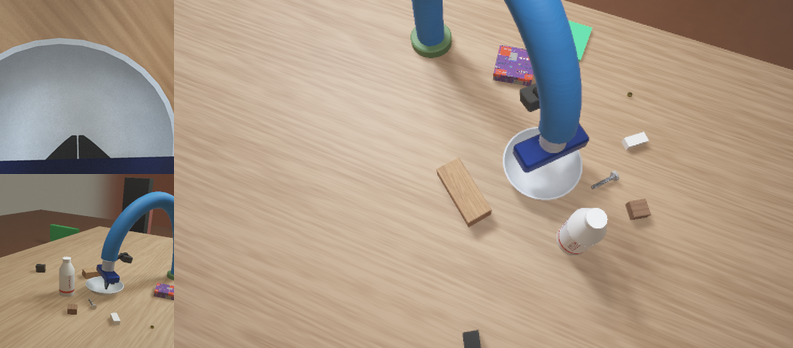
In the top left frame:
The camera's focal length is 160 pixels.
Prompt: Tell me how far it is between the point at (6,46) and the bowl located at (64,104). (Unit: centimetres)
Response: approx 6 cm

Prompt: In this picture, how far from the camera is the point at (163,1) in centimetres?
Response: The camera is 12 cm from the point at (163,1).

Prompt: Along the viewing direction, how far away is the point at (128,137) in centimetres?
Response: That's 13 cm.

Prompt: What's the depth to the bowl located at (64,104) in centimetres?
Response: Approximately 13 cm.

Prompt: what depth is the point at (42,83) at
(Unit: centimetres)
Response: Approximately 12 cm.

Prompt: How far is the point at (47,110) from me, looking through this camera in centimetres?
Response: About 13 cm.

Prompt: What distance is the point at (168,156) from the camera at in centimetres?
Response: Approximately 6 cm.

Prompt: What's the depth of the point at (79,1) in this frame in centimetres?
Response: Somewhere near 11 cm.

